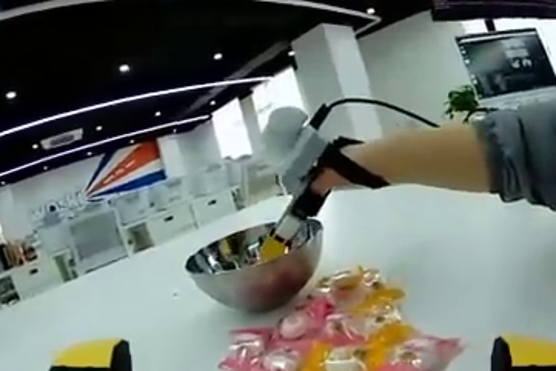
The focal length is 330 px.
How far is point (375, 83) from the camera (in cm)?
545.2
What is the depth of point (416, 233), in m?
0.558
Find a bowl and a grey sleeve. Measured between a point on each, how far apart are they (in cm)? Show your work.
Bowl: pixel (261, 290), depth ≈ 37.2 cm
Grey sleeve: pixel (552, 171), depth ≈ 26.2 cm
Gap in the image plane ≈ 33.2 cm
Depth gap = 37.2 - 26.2 = 11.0 cm
Straight-line distance = √(gap in the image plane² + depth gap²) = √(33.2² + 11.0²) = 35.0 cm
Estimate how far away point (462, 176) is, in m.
0.329
